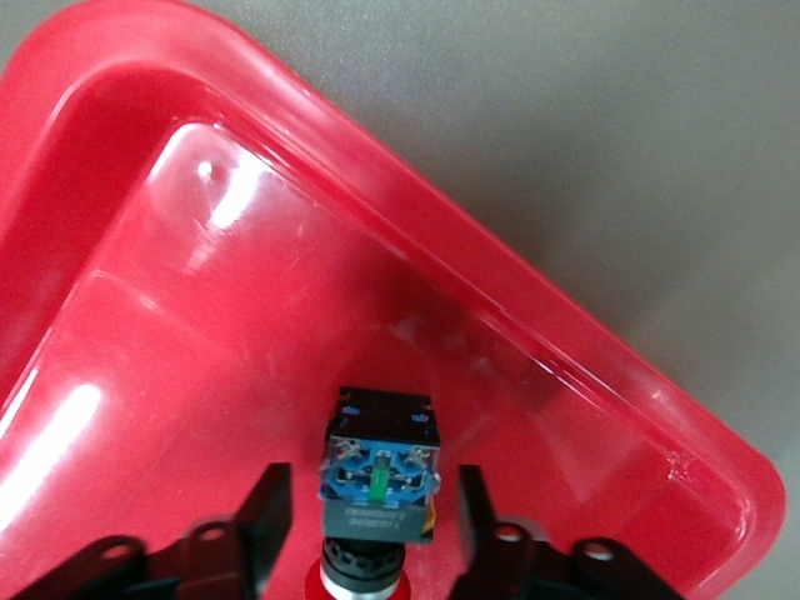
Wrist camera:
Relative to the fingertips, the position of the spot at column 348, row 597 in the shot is lower.
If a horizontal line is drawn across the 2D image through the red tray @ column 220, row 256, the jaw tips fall below it.
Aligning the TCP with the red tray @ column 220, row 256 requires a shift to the left.
